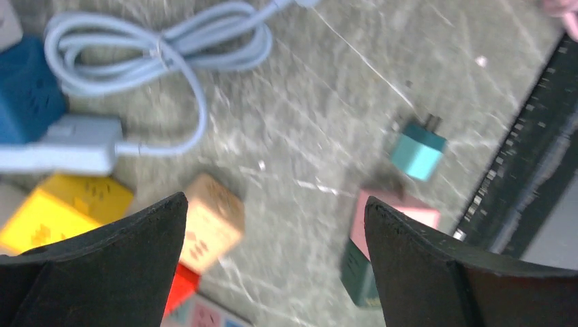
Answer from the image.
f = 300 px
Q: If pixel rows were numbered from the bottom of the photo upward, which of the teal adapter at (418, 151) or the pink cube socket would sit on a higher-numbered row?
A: the teal adapter
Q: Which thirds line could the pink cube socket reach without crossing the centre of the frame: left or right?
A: right
